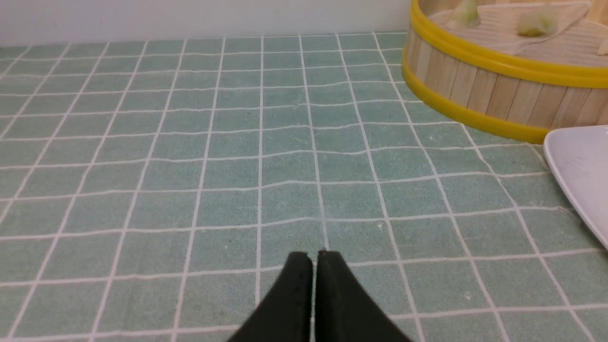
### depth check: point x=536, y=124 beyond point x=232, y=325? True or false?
True.

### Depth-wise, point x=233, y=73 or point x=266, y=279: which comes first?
Point x=266, y=279.

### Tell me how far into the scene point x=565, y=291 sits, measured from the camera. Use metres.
0.271 metres.

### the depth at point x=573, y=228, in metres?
0.311 metres.

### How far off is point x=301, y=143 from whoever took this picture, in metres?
0.377 metres.

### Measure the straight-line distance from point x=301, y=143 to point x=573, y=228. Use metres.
0.218 metres.

